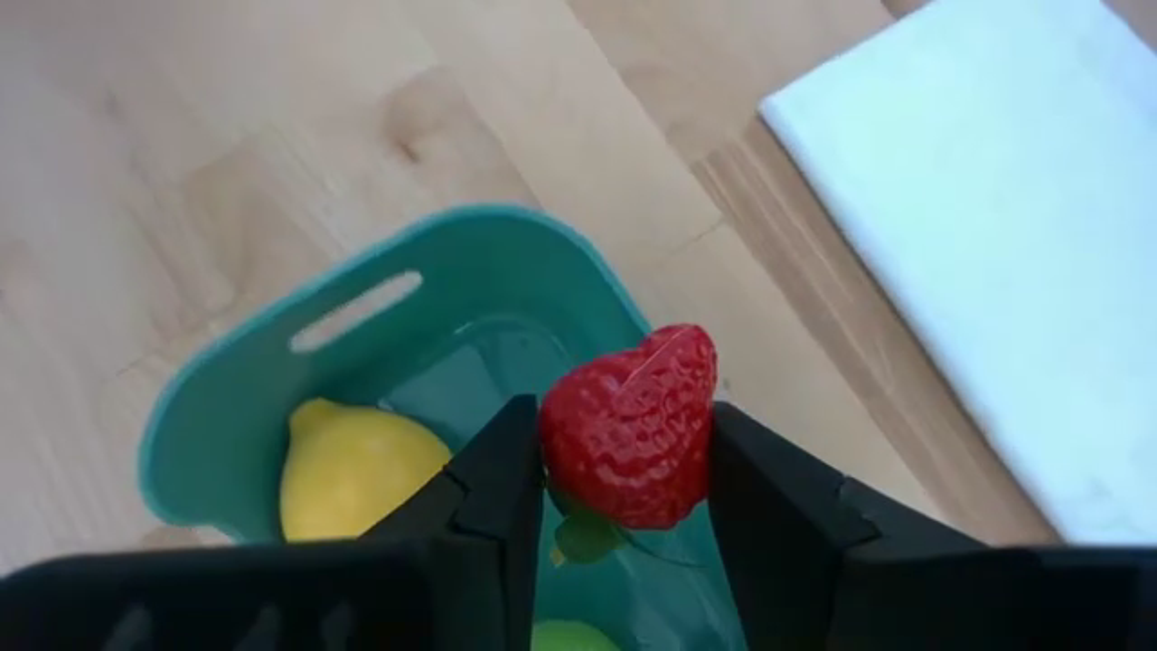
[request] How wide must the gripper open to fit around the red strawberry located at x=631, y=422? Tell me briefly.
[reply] Just about 2.8 centimetres.
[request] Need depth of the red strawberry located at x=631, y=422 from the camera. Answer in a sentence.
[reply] I'd estimate 9.3 centimetres.
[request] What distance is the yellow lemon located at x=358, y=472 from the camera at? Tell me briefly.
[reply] Depth: 13.4 centimetres.
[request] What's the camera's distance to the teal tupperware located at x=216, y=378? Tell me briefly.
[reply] Estimated at 12.1 centimetres.
